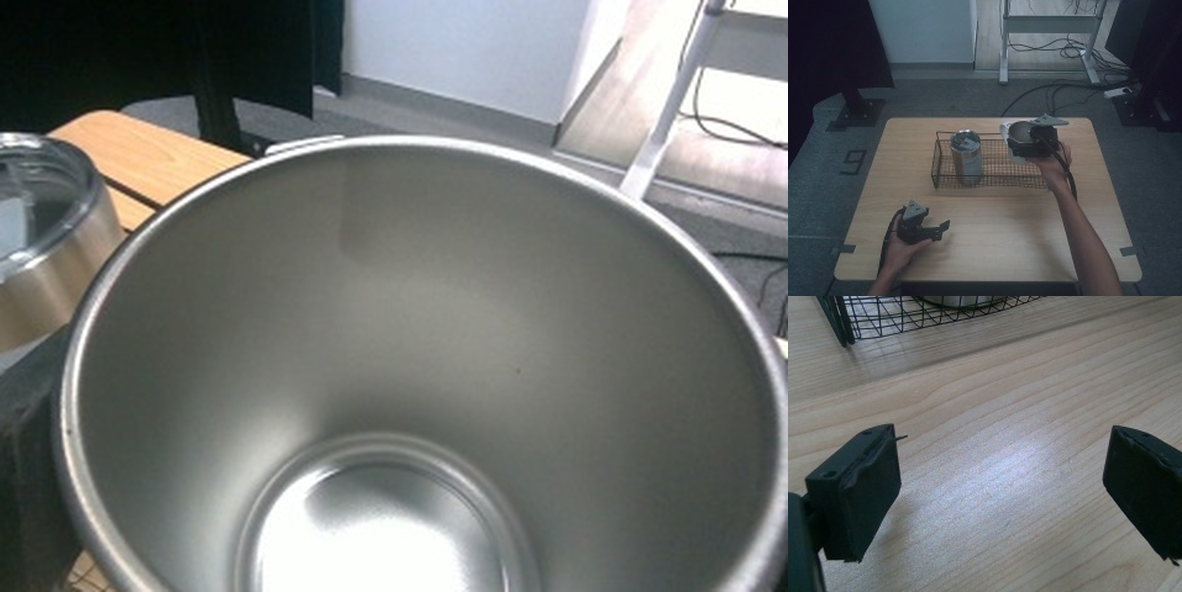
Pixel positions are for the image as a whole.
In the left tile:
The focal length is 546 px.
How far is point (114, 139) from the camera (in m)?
0.533
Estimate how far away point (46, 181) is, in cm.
18.3
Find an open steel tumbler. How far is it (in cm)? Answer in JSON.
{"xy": [411, 375], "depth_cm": 11.5}
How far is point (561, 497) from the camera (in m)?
0.097
